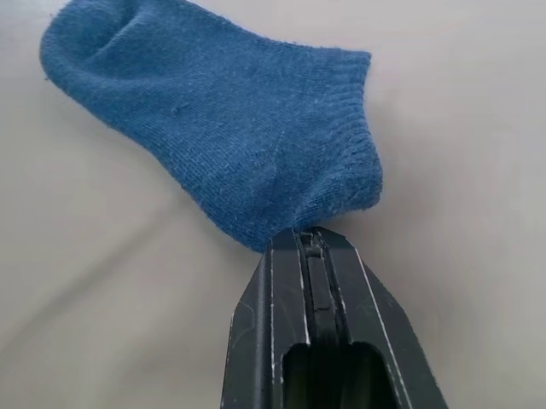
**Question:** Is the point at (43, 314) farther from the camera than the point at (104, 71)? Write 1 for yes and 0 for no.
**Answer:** 0

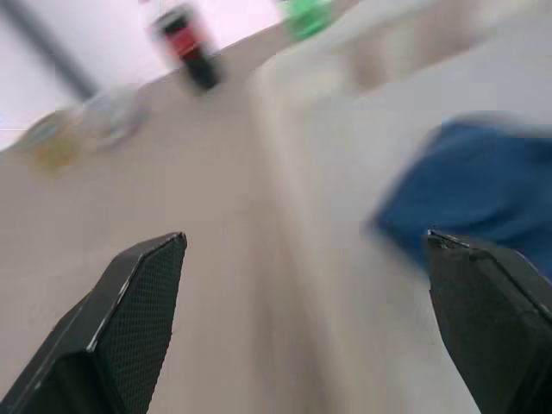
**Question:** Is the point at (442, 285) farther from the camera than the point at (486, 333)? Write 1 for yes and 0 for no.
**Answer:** 1

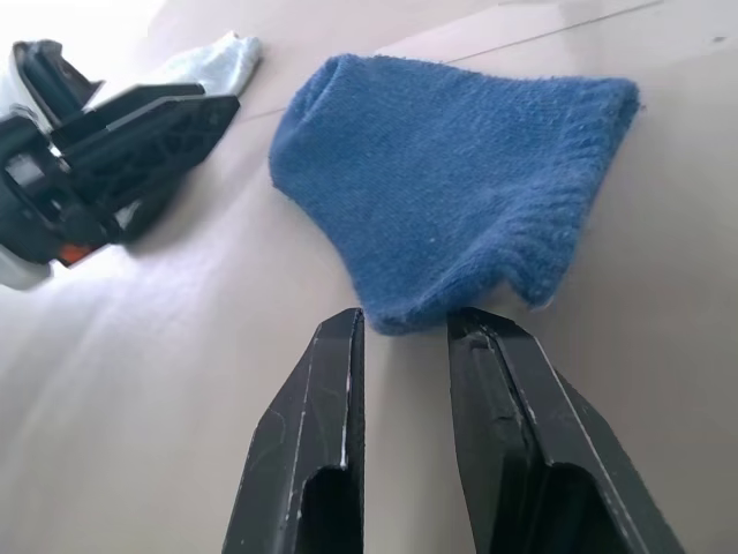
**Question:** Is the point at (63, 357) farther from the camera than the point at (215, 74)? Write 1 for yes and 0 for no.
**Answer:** 0

